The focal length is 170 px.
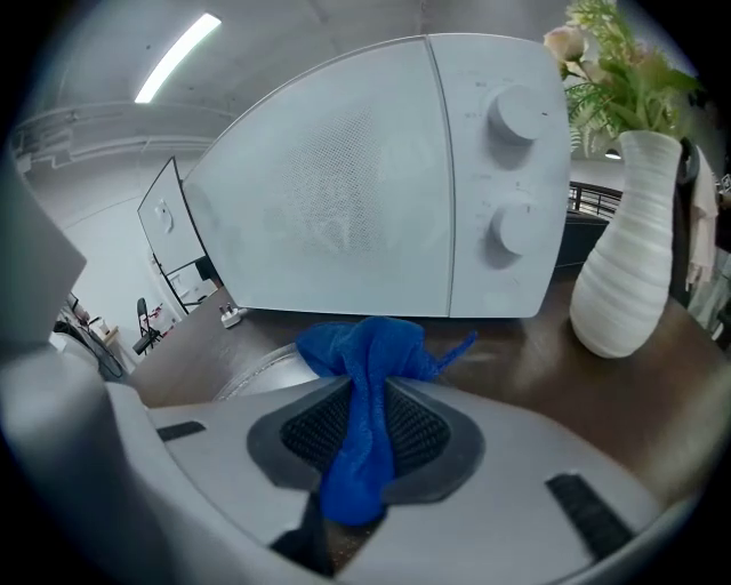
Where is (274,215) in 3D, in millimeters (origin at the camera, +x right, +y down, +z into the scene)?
(-98, -79, 157)

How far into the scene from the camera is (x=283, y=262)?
0.188 m

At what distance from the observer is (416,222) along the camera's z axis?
4.99 inches

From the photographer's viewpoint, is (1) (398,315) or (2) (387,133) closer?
(2) (387,133)

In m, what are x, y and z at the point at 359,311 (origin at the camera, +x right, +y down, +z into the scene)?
(-0.011, 0.023, 0.198)

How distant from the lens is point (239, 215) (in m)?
0.168

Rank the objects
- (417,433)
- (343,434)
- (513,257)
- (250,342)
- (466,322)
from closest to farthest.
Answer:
(417,433)
(343,434)
(513,257)
(466,322)
(250,342)

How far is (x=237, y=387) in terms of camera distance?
0.144m

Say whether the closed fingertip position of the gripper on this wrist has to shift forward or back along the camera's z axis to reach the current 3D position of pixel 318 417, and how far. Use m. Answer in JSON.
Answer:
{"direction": "back", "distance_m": 0.038}

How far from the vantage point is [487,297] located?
0.142 metres

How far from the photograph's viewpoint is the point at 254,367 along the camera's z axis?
0.538ft

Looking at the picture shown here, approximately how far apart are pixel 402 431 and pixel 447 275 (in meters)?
0.122

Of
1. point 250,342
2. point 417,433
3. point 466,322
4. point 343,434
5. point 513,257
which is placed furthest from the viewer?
point 250,342

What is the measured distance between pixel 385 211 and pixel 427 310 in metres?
0.103

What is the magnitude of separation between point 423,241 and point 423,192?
38mm

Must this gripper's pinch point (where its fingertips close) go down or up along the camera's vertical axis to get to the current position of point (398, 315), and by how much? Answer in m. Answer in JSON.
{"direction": "up", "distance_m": 0.026}

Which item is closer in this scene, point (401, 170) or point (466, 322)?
point (401, 170)

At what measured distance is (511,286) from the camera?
128mm

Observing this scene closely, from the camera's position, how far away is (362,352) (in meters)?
0.108

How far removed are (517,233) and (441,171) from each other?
0.070 meters

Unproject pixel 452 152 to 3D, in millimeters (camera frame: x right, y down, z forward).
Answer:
(57, -94, 91)

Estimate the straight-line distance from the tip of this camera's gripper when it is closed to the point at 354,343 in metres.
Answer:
0.019

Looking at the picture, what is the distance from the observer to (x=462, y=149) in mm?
88

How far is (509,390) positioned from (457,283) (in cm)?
10.2

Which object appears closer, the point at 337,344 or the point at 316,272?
the point at 337,344

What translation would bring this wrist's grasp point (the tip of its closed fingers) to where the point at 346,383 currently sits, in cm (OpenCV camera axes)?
(-0.6, 0.2, -1.2)

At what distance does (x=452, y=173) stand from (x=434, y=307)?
12.0 cm
